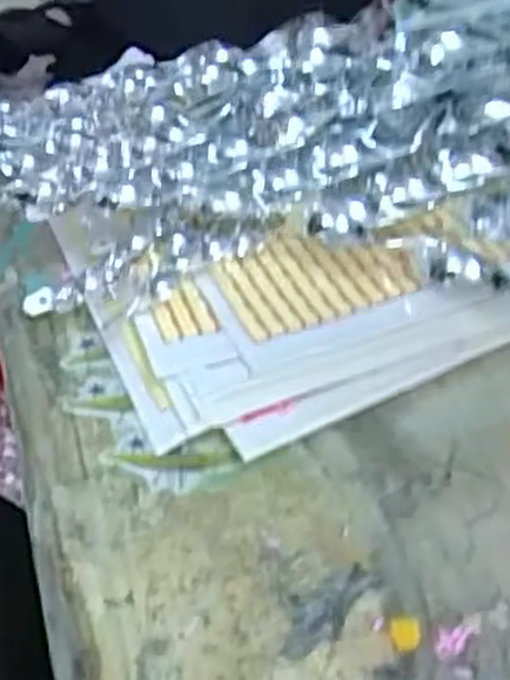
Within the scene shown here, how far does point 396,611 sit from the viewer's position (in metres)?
0.351

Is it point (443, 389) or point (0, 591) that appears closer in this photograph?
point (443, 389)

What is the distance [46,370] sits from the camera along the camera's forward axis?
0.406 metres

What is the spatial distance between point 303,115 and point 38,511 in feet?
0.785

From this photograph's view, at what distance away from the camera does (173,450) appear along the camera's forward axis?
385 mm

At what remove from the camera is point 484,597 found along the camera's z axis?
0.355 m

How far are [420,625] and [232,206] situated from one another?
202mm

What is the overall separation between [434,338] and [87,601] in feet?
0.635

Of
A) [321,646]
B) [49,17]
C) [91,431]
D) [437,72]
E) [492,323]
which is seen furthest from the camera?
[49,17]

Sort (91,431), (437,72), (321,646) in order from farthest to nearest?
1. (437,72)
2. (91,431)
3. (321,646)

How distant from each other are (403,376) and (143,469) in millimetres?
124

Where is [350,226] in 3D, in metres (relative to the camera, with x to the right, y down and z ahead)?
(0.045, -0.053, 0.425)

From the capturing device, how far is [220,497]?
375mm

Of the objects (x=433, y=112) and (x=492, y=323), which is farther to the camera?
(x=433, y=112)

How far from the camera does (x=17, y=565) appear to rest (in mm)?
457

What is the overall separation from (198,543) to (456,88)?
278 mm

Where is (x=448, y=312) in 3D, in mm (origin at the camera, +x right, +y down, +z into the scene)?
(90, -13, 428)

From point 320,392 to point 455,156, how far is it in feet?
0.479

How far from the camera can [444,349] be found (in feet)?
1.384

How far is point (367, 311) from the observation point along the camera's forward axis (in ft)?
1.397

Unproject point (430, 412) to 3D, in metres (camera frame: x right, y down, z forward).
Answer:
(0.077, 0.032, 0.406)

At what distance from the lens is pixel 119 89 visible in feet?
1.514
